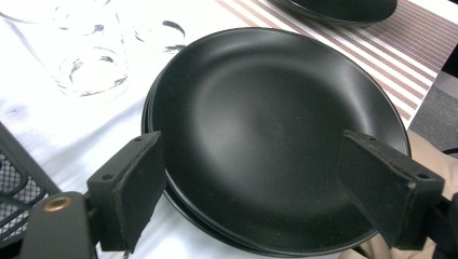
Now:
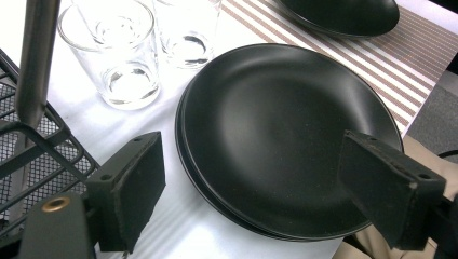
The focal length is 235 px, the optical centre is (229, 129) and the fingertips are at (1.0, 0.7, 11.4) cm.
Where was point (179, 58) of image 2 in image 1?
[155, 45]
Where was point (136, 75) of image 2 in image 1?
[102, 61]
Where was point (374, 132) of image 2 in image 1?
[374, 125]
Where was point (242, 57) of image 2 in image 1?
[223, 42]
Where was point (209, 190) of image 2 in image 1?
[179, 198]
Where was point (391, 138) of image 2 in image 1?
[394, 131]
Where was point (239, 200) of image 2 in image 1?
[214, 207]
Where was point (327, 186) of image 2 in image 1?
[322, 188]
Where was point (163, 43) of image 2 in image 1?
[136, 29]
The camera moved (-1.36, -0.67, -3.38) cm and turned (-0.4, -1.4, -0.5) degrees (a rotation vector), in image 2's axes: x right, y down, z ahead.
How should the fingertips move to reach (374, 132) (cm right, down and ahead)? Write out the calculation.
Match in image 1: (374, 125)
Lens distortion: small
With the camera's turn undone = (374, 125) rotated by (0.4, 1.4, 0.5) degrees = (382, 125)
Shift in x = 382 - 374 = 8 px, too small to triangulate
Estimated depth: about 24.2 cm
Right of the camera: about 15.1 cm
Down from the camera: about 0.3 cm
Offset = (right, down, depth) - fingertips = (15.1, 0.3, 24.2) - (1.0, 0.7, 11.4) = (14.1, -0.4, 12.8) cm
If I closed now, would that point be between the fingertips? no
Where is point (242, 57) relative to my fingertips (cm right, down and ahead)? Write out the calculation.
Match in image 1: (223, 42)
Lens distortion: small
With the camera's turn undone = (223, 42) rotated by (0.4, 1.4, 0.5) degrees = (230, 40)
Shift in y = 40 - 57 = -17 px
Pixels from centre = 40 - 129 = -89 px
Depth = (focal length * move down - pixels from centre * move ahead) / shift = (235 * (-0.67) - (-89) * (-3.38)) / (-17) = (-157.45 - 300.82) / (-17) = -458.27 / (-17) = 27.0 cm
Right of the camera = (x - centre x) * depth / focal length = (242 - 229) * 27.0 / 235 = 1.5 cm
Down from the camera = (y - centre y) * depth / focal length = (57 - 129) * 27.0 / 235 = -8.3 cm
Offset = (right, down, depth) - fingertips = (1.5, -8.3, 27.0) - (1.0, 0.7, 11.4) = (0.5, -9.0, 15.6) cm
If I closed now, would that point be between the fingertips? no
